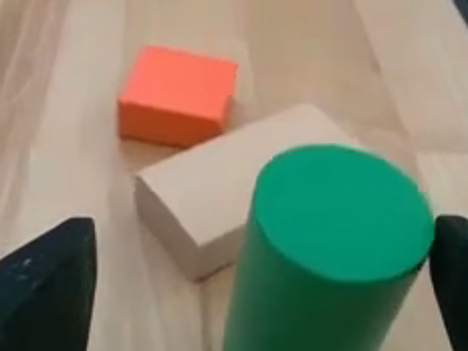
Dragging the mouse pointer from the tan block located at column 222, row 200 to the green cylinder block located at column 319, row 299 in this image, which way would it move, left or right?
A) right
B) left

A

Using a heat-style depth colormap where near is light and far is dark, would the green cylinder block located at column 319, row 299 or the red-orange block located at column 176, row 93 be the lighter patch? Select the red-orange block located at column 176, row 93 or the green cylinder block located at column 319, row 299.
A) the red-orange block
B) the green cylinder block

B

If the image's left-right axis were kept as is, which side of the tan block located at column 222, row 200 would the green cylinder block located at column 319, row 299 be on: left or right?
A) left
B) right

B

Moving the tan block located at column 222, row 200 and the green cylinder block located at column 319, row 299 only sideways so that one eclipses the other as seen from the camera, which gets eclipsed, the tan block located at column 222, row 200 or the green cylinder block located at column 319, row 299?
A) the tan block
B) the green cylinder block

A

